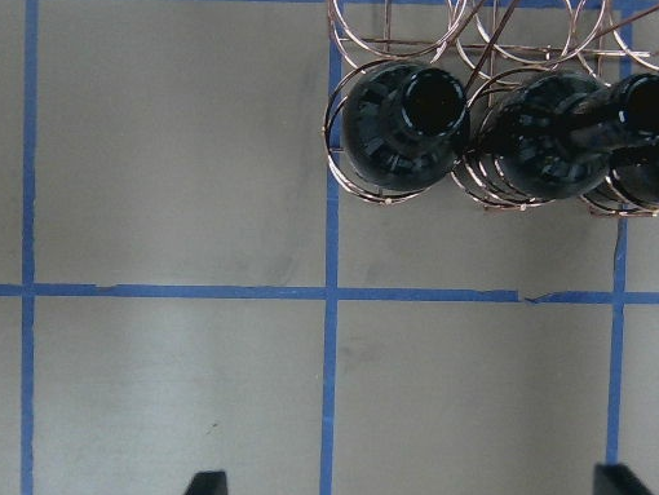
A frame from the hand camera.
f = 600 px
Could you work out the distance between pixel (274, 436) and pixel (336, 494)?
A) 28mm
B) 17mm
C) 71mm
D) 44mm
Answer: C)
Between pixel (79, 313) and pixel (213, 371), what's the distance?
A) 188mm
B) 300mm
C) 477mm
D) 118mm
Answer: D)
please estimate depth for pixel (336, 494)
A) 160mm
B) 493mm
C) 281mm
Answer: B)
Depth estimate for pixel (496, 208), please.
A) 482mm
B) 166mm
C) 283mm
Answer: A)
From the camera, how far is pixel (79, 313)?
A) 498mm
B) 703mm
C) 353mm
D) 250mm
Answer: A)
Depth reading at pixel (167, 494)?
A) 295mm
B) 499mm
Answer: B)
Measure pixel (575, 142) to pixel (496, 208), straight line.
A) 344mm
B) 193mm
Answer: B)
quick q: pixel (575, 142) under 500mm from the cam?
A) No
B) Yes
Answer: B)
